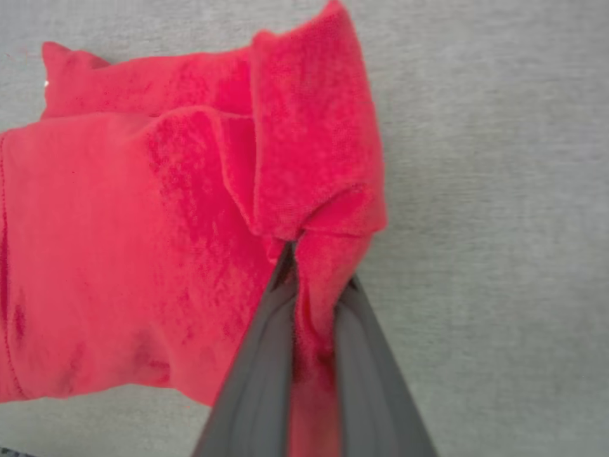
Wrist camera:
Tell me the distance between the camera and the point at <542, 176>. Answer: It's about 134 mm away.
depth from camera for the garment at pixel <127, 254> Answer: 128 mm or so.
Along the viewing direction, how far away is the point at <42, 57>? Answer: That's 165 mm.
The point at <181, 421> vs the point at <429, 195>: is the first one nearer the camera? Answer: no
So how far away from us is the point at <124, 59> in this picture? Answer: The depth is 172 mm.
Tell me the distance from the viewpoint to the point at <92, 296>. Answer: 137 mm.
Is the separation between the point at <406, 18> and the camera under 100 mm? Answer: no
